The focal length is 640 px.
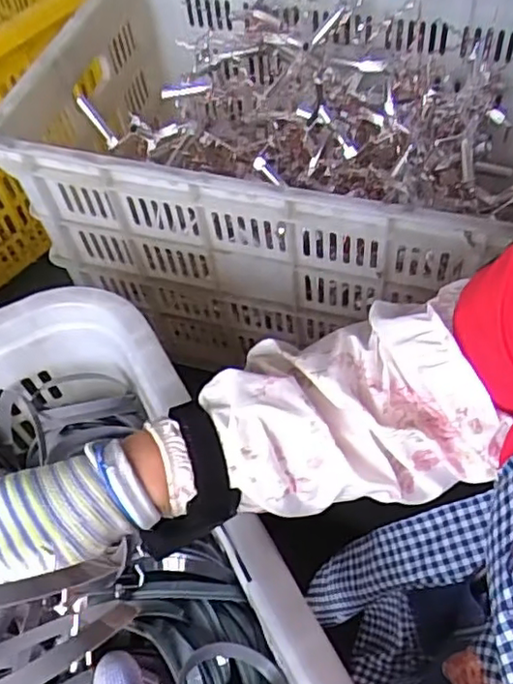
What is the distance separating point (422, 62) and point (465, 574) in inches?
31.73

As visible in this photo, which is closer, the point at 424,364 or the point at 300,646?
the point at 424,364

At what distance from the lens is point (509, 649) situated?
29.6 cm

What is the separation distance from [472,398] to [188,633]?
37.7 cm

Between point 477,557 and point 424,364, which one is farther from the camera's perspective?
point 477,557

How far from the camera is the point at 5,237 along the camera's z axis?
1.166 metres

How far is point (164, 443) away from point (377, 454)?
0.133 meters

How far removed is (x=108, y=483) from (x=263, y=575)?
0.169 meters

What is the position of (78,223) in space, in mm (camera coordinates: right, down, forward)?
(-233, -151, 884)

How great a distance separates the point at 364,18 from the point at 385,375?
2.465 ft

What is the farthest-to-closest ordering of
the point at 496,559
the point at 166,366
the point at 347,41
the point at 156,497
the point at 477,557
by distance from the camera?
the point at 347,41, the point at 166,366, the point at 477,557, the point at 156,497, the point at 496,559

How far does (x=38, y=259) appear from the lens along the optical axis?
120.5 cm

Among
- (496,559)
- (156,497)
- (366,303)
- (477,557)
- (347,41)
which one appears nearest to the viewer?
(496,559)

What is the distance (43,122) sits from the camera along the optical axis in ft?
3.059

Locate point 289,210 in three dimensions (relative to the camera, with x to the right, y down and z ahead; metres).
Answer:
(0.037, -0.140, 0.722)

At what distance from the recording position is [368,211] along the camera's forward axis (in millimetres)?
695

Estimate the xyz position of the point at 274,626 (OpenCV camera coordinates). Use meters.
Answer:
(0.013, 0.217, 0.460)

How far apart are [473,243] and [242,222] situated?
10.93 inches

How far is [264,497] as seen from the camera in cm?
39.2

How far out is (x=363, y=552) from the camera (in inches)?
20.69

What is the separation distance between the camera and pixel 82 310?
0.653 meters

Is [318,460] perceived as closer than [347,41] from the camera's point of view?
Yes

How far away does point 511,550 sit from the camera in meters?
0.307
